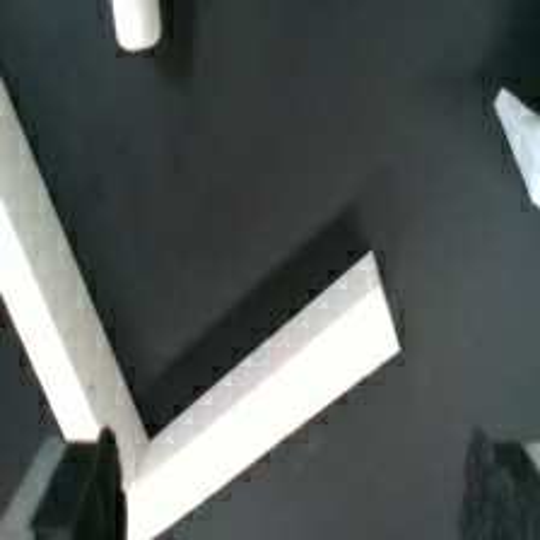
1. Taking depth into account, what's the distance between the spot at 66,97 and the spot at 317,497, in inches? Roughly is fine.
Somewhere around 8 inches.
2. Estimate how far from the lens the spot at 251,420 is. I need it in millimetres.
Somewhere near 194 millimetres.
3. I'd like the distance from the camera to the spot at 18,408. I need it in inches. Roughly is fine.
Roughly 10 inches.
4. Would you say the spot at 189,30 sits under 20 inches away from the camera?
Yes.
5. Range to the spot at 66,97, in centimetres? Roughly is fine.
Close to 21 centimetres.
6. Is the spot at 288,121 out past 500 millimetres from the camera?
No.
